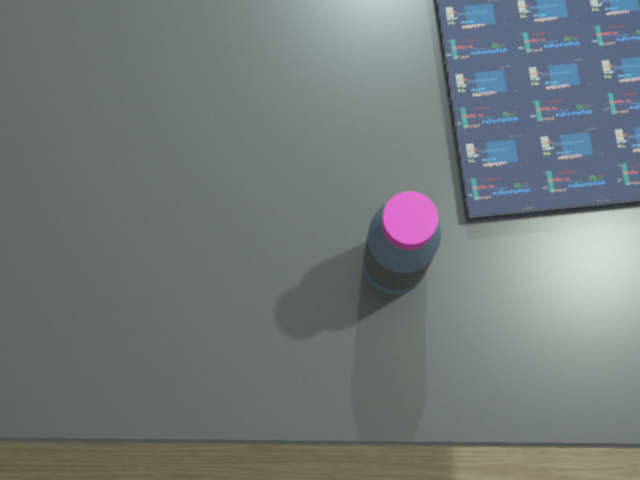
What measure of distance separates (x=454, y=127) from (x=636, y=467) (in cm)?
77.1

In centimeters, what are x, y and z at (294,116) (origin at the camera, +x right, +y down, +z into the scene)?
(-1.7, -8.5, 66.3)

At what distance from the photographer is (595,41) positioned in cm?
66.3

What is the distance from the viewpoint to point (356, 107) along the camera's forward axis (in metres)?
0.665

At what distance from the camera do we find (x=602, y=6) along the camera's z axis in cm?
67.0

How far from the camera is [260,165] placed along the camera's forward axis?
654 millimetres

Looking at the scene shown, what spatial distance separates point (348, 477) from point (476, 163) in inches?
27.96

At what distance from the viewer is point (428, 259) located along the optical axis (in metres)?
0.558

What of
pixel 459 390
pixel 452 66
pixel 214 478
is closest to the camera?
pixel 459 390

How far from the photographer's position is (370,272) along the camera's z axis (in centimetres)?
61.0

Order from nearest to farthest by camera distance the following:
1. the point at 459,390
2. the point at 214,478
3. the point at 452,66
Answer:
the point at 459,390 < the point at 452,66 < the point at 214,478

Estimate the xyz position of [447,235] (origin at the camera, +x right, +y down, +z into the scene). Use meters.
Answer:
(0.085, -0.003, 0.643)

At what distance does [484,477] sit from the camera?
1252 millimetres

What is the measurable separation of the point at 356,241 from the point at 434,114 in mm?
105

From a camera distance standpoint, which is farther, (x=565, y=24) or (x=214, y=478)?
(x=214, y=478)

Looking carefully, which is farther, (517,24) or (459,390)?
(517,24)

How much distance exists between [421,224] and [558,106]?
0.181 metres

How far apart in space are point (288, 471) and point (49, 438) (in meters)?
0.679

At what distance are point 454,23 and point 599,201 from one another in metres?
0.157

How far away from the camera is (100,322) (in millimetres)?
627

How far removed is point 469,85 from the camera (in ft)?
2.148

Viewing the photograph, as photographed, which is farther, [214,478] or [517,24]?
[214,478]

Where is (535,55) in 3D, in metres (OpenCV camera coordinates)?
(0.147, -0.126, 0.660)
